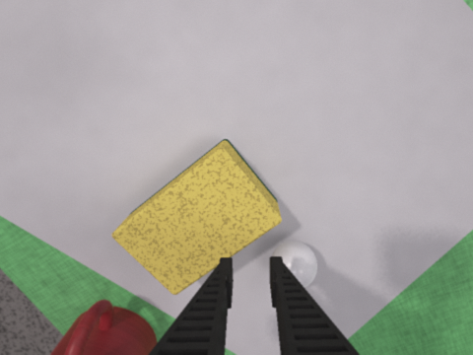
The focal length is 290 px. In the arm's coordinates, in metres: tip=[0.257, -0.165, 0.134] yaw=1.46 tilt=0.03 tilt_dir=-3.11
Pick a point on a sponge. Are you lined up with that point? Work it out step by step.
Sponge: pixel (199, 219)
Spot straight below the gripper: (250, 222)
Offset right in the picture ≈ -0.033 m
Offset up in the picture ≈ 0.020 m
Picture right, in the arm's axes = (cos(yaw), sin(yaw)) = (cos(1.46), sin(1.46)) = (0.111, 0.994)
Picture up, in the arm's axes = (-sin(yaw), cos(yaw)) = (-0.994, 0.111)
Move = offset right × picture right + offset up × picture up = -0.033 × (0.111, 0.994) + 0.020 × (-0.994, 0.111) = (-0.024, -0.031) m
Target = tip + move = (0.257, -0.165) + (-0.024, -0.031) = (0.233, -0.196) m
Distance to move = √((-0.024)² + (-0.031)²) = 0.039 m
Lined up (within 0.02 m)? 0.039 ≥ 0.02, so no
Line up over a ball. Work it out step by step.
Ball: pixel (299, 260)
Spot straight below the gripper: (250, 222)
Offset right in the picture ≈ 0.033 m
Offset up in the picture ≈ -0.014 m
Picture right, in the arm's axes = (cos(yaw), sin(yaw)) = (cos(1.46), sin(1.46)) = (0.111, 0.994)
Picture up, in the arm's axes = (-sin(yaw), cos(yaw)) = (-0.994, 0.111)
Move = offset right × picture right + offset up × picture up = 0.033 × (0.111, 0.994) + (-0.014) × (-0.994, 0.111) = (0.018, 0.031) m
Target = tip + move = (0.257, -0.165) + (0.018, 0.031) = (0.275, -0.134) m
Distance to move = √(0.018² + 0.031²) = 0.036 m
Already lined up (within 0.02 m)? 0.036 ≥ 0.02, so no
